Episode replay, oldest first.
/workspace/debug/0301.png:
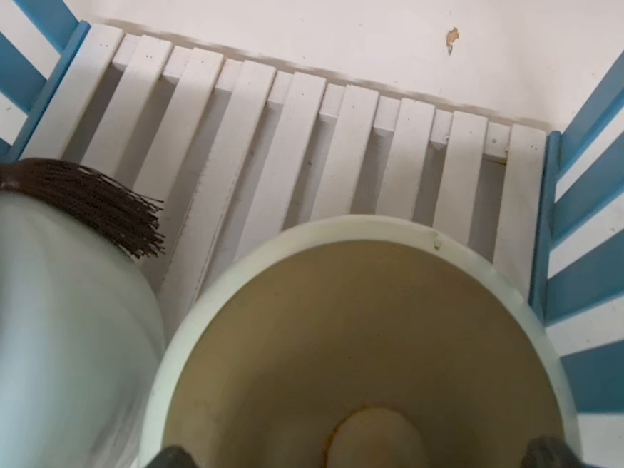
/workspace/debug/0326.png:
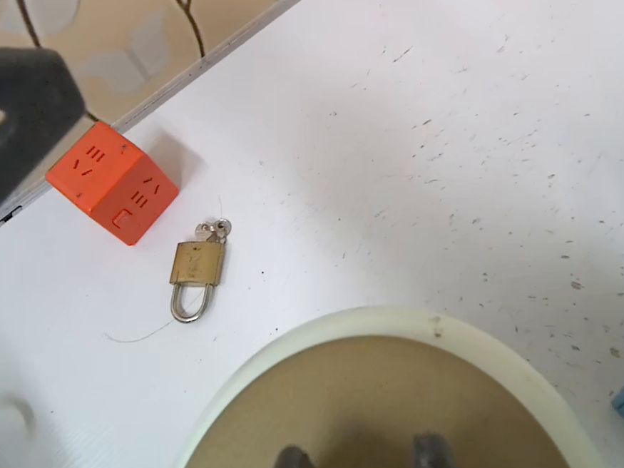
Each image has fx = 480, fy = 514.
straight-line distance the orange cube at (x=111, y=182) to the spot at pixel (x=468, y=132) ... 282 millimeters
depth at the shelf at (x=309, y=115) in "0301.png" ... 266 millimeters
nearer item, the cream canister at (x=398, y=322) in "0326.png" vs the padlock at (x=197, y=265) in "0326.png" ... the cream canister
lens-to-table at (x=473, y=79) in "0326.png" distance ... 405 millimeters
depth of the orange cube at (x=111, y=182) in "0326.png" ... 371 millimeters
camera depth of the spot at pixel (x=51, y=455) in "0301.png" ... 137 millimeters
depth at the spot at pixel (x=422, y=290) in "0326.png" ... 342 millimeters
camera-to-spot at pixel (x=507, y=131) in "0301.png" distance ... 260 millimeters
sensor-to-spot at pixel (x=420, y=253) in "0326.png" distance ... 353 millimeters
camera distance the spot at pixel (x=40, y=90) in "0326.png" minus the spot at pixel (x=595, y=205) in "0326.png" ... -230 millimeters
